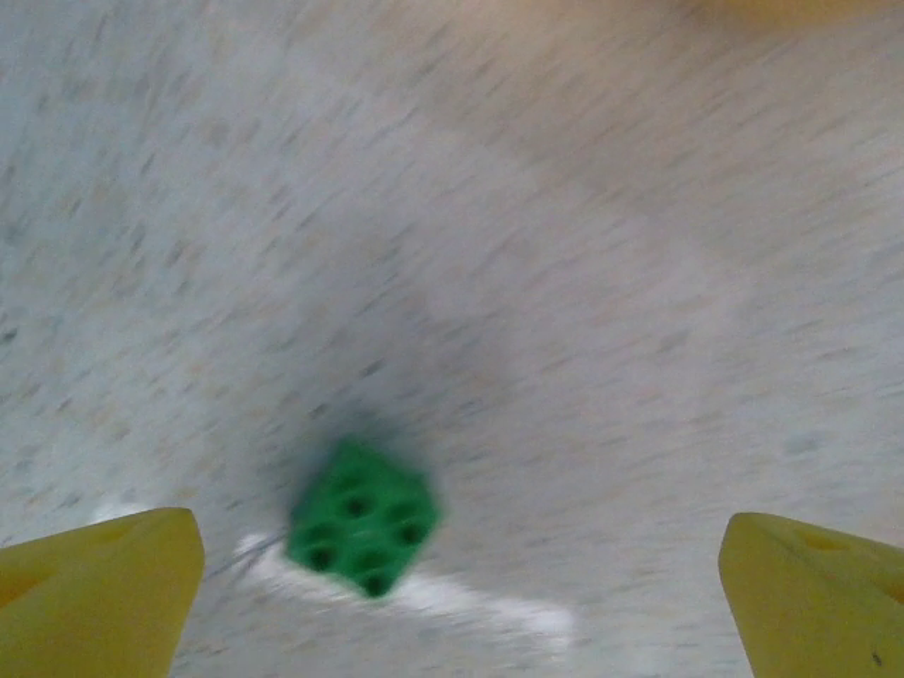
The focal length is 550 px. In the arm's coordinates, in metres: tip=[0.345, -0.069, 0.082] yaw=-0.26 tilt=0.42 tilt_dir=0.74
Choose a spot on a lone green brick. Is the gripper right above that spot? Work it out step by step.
Lone green brick: pixel (363, 519)
Where the gripper would land: (404, 426)
Offset right in the picture ≈ -0.014 m
Offset up in the picture ≈ -0.018 m
Picture right, in the arm's axes = (cos(yaw), sin(yaw)) = (cos(-0.26), sin(-0.26)) = (0.966, -0.257)
Picture up, in the arm's axes = (-sin(yaw), cos(yaw)) = (0.257, 0.966)
Move = offset right · picture right + offset up · picture up = -0.014 · (0.966, -0.257) + (-0.018) · (0.257, 0.966) = (-0.018, -0.014) m
Target = tip + move = (0.345, -0.069) + (-0.018, -0.014) = (0.327, -0.083) m
Distance to move = √((-0.018)² + (-0.014)²) = 0.023 m
Lined up (within 0.02 m)? 0.023 ≥ 0.02, so no
